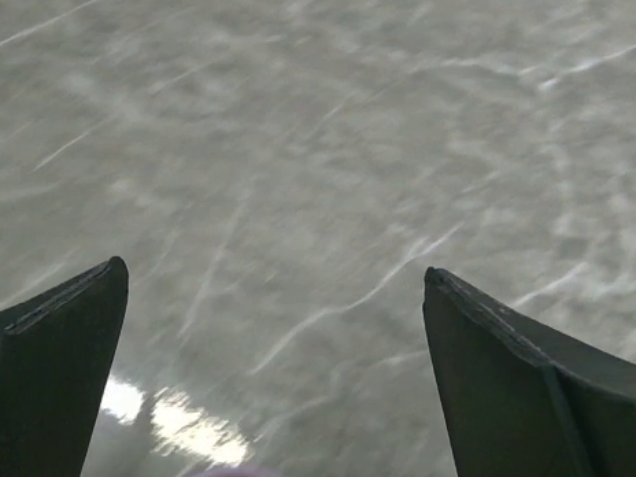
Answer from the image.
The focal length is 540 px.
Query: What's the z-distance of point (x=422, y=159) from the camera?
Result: About 29.6 centimeters
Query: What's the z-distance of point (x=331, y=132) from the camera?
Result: About 29.1 centimeters
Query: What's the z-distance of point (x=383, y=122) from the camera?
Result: About 30.2 centimeters
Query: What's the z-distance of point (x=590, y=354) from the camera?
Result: About 9.0 centimeters
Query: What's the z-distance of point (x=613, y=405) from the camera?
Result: About 6.4 centimeters
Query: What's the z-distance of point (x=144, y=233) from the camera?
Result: About 24.2 centimeters
